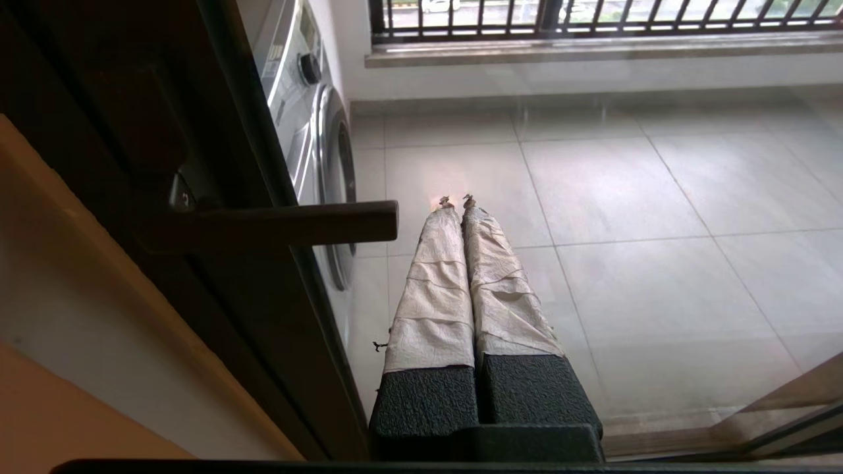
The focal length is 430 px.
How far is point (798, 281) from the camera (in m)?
1.433
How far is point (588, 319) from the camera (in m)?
1.340
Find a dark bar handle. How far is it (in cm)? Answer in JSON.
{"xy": [255, 229], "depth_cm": 18.1}
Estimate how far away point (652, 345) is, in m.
1.287
